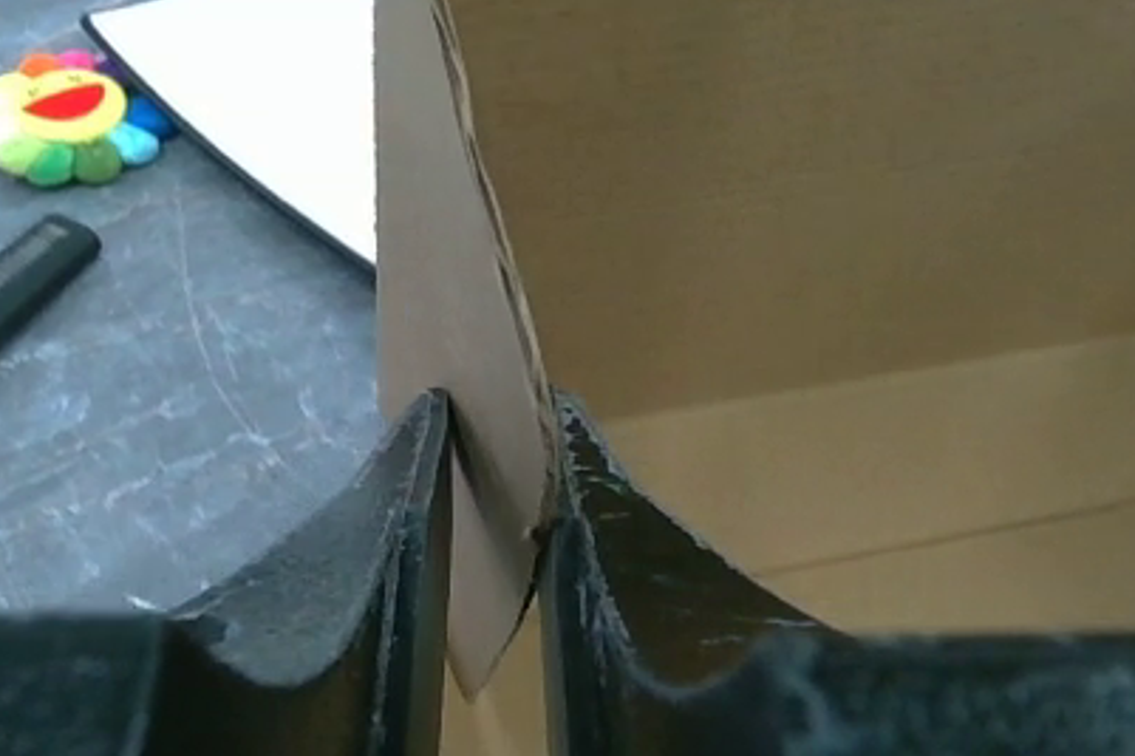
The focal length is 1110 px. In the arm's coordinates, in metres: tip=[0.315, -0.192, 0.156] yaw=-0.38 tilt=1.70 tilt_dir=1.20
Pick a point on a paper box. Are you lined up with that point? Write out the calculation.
Paper box: pixel (864, 80)
Spot straight below the gripper: (498, 421)
Gap right in the picture ≈ 0.061 m
Gap up in the picture ≈ 0.064 m
Picture right, in the arm's axes = (cos(yaw), sin(yaw)) = (cos(-0.38), sin(-0.38)) = (0.929, -0.371)
Picture up, in the arm's axes = (-sin(yaw), cos(yaw)) = (0.371, 0.929)
Move = gap right × picture right + gap up × picture up = 0.061 × (0.929, -0.371) + 0.064 × (0.371, 0.929) = (0.080, 0.037) m
Goal = tip + move = (0.315, -0.192) + (0.080, 0.037) = (0.395, -0.155) m
Length of the move = √(0.080² + 0.037²) = 0.088 m
Lined up (within 0.02 m)? 0.088 ≥ 0.02, so no
